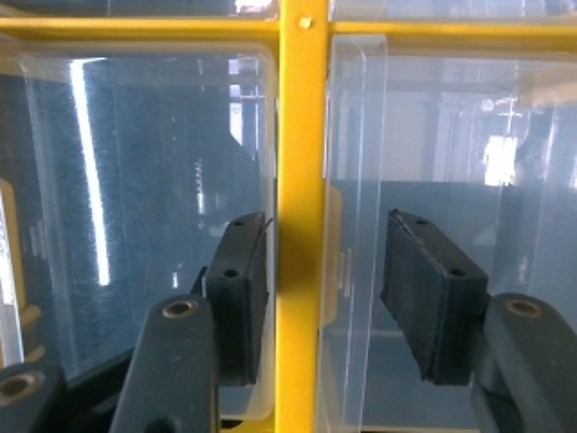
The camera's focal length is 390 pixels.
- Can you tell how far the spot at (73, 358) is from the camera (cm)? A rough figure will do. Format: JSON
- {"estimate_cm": 12}
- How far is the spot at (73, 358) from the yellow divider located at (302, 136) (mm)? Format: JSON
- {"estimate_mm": 98}
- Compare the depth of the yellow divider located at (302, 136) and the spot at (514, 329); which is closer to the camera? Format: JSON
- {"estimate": "spot at (514, 329)"}
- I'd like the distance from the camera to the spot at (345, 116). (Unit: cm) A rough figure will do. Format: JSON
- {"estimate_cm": 10}
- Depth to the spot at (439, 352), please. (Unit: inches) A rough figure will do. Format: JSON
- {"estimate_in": 3}
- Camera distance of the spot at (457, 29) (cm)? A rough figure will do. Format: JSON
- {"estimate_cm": 10}
